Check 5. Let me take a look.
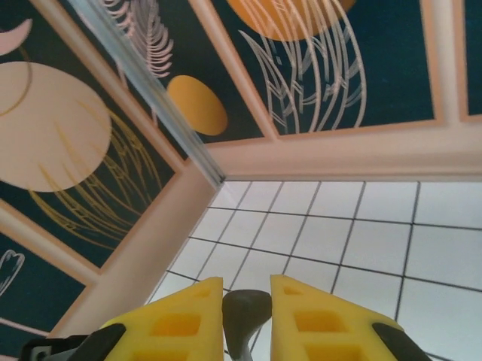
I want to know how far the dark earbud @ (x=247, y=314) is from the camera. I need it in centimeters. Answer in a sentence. The estimated depth of the dark earbud @ (x=247, y=314) from the camera is 9.2 cm.
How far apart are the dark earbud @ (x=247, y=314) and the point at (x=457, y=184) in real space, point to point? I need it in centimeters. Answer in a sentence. Between the dark earbud @ (x=247, y=314) and the point at (x=457, y=184), the distance is 56.8 cm.
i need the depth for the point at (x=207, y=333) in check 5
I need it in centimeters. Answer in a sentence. The point at (x=207, y=333) in check 5 sits 6.0 cm from the camera.
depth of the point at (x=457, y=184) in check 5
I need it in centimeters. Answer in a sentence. The distance from the camera to the point at (x=457, y=184) in check 5 is 51.5 cm.
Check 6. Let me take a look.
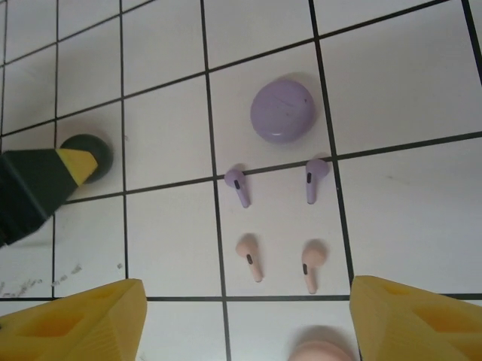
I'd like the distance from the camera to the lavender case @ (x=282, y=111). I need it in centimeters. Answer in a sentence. The distance from the camera to the lavender case @ (x=282, y=111) is 22.0 cm.
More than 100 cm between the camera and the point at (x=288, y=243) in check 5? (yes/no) no
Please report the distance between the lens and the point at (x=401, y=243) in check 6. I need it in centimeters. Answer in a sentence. The camera is separated from the point at (x=401, y=243) in check 6 by 19.8 cm.
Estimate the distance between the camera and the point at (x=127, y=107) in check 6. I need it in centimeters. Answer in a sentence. Measured from the camera, the point at (x=127, y=107) in check 6 is 30.4 cm away.
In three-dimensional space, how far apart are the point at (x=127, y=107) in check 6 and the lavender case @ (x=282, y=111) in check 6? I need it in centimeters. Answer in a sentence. Going straight from the point at (x=127, y=107) in check 6 to the lavender case @ (x=282, y=111) in check 6 covers 17.2 cm.
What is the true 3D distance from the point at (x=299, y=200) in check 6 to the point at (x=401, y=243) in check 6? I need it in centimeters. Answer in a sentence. The segment joining the point at (x=299, y=200) in check 6 and the point at (x=401, y=243) in check 6 has a length of 7.5 cm.
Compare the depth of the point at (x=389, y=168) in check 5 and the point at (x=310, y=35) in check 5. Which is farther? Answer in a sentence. From the camera's viewpoint, the farther of the point at (x=389, y=168) in check 5 and the point at (x=310, y=35) in check 5 is the point at (x=389, y=168) in check 5.
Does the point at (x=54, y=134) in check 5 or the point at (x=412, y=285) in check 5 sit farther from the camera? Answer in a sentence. Between the point at (x=412, y=285) in check 5 and the point at (x=54, y=134) in check 5, the one that lies farther from the camera is the point at (x=54, y=134) in check 5.
